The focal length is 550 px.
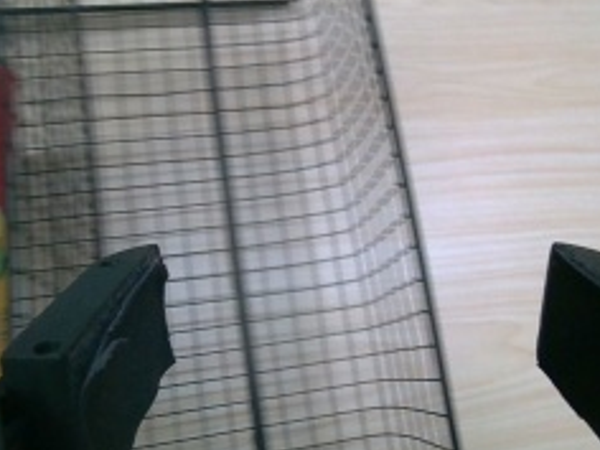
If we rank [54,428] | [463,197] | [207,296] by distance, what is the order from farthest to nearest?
[463,197] > [207,296] > [54,428]

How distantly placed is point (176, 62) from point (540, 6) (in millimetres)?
260

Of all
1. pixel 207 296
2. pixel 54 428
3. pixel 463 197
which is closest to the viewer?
pixel 54 428

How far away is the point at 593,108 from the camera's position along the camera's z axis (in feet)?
1.260

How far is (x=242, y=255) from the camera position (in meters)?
0.318

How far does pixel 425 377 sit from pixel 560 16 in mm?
276

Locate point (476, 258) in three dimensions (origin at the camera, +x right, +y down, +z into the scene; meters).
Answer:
(0.110, 0.021, 0.342)

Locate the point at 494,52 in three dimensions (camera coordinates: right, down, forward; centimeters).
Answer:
(13.4, -11.8, 38.2)

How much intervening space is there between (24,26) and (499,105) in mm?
303

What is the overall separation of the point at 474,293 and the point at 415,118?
11.8 cm

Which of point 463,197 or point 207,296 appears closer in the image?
point 207,296

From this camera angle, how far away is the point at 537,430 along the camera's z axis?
319mm

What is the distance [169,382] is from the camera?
0.973 ft

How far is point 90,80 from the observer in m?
0.330

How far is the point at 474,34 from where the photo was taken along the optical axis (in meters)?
0.383

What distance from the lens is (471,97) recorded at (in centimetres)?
37.0

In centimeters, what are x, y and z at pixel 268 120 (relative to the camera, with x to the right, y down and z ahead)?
(-2.0, -6.4, 34.2)

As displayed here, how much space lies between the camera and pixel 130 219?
31.3 cm

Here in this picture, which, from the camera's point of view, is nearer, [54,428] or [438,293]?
[54,428]

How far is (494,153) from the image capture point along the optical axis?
1.189 feet

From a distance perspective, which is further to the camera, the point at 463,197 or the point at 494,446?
the point at 463,197

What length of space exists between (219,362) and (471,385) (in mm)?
147

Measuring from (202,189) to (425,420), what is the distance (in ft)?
0.609
